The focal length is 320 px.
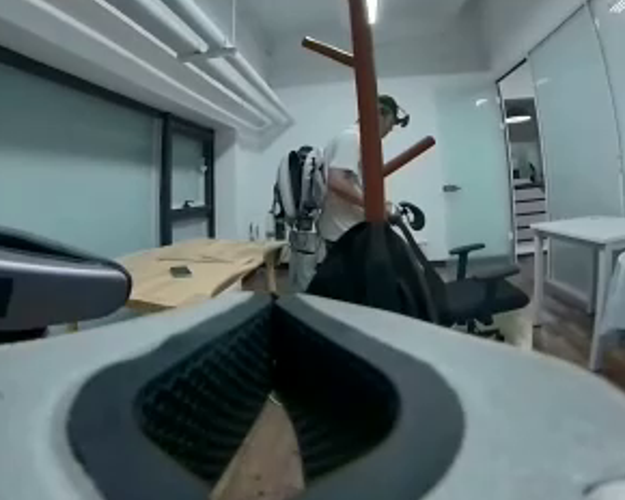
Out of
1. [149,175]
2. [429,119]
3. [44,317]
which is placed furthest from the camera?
[429,119]

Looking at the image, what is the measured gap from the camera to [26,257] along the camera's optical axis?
0.125 metres

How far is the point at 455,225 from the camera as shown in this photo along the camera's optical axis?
13.906 ft

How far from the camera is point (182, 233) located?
309.1 cm

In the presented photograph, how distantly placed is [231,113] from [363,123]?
10.057 feet

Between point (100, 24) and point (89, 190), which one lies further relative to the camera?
point (89, 190)

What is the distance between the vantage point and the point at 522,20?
265.5 centimetres

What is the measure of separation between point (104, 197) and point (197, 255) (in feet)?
2.776

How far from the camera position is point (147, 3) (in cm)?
112.6

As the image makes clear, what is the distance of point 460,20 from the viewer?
3.686m

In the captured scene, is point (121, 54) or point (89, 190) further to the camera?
point (89, 190)

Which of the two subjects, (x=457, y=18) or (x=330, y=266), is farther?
(x=457, y=18)

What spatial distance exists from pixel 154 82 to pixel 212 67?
463 mm

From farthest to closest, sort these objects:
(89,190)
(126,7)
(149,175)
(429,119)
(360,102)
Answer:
1. (429,119)
2. (149,175)
3. (89,190)
4. (126,7)
5. (360,102)

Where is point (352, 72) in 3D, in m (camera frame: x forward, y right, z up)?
(4.010, 0.612, 2.397)

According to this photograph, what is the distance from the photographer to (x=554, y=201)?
3.002m

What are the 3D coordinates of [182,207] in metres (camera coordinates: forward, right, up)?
(3.024, -1.269, 0.365)

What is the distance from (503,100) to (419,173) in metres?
1.554

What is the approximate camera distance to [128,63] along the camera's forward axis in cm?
154.5

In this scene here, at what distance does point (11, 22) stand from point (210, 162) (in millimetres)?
2727

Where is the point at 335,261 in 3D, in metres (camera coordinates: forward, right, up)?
(0.471, 0.032, -0.017)

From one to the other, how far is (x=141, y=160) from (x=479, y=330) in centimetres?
279.7

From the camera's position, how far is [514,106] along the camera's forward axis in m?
3.792
